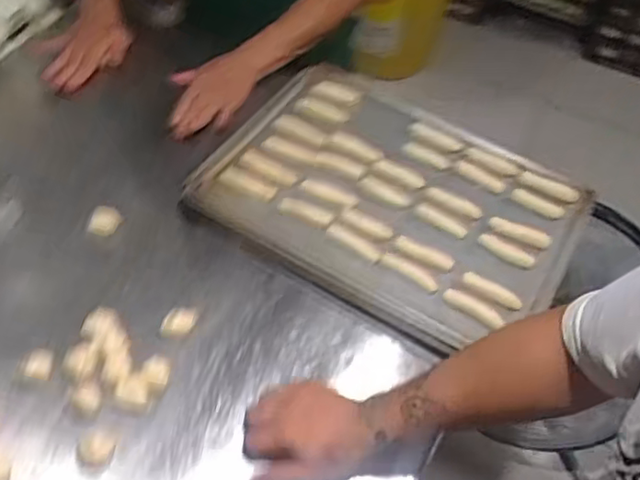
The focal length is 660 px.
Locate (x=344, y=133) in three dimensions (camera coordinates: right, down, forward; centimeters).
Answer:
(3.4, -14.8, 91.8)

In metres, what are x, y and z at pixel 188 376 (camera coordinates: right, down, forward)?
(-0.150, 0.156, 0.752)

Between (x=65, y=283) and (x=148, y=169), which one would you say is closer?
(x=65, y=283)

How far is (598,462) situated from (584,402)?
3.698ft

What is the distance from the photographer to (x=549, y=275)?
2.595 feet

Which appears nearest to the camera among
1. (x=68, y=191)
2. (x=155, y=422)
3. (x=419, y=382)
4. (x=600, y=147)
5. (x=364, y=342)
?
(x=419, y=382)

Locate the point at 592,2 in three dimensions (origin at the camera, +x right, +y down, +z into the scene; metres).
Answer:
(0.821, -0.716, 1.980)

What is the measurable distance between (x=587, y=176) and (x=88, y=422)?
59.26 inches

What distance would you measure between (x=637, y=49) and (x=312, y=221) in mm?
1724

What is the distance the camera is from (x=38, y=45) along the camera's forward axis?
1094mm

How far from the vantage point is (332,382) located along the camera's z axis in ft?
2.65

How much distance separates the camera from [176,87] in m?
1.06

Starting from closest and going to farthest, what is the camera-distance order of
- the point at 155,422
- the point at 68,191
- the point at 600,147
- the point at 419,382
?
the point at 419,382 → the point at 155,422 → the point at 68,191 → the point at 600,147

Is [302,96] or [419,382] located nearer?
[419,382]

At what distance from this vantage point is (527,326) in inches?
22.58

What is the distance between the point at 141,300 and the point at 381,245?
1.061 feet

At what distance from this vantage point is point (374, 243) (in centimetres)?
81.7

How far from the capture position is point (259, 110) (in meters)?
0.99

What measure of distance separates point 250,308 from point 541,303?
352 mm

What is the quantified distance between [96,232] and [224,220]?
0.17 m

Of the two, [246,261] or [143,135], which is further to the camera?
[143,135]

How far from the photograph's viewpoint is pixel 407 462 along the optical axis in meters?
0.69

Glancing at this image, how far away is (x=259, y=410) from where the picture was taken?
708 mm
